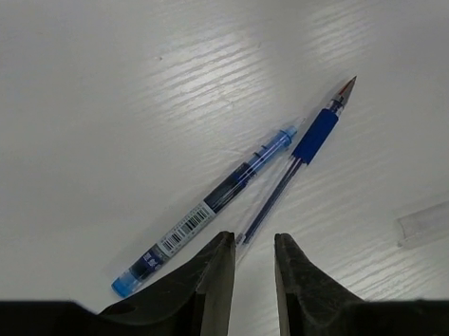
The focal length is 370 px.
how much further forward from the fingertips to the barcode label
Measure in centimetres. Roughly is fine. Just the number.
2

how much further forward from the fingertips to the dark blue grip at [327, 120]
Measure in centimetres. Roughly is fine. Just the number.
7

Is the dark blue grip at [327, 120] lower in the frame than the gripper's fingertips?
nope

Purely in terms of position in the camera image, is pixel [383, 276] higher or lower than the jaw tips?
lower

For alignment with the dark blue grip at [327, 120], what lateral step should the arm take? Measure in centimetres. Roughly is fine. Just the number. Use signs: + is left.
-4

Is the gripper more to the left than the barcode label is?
nope

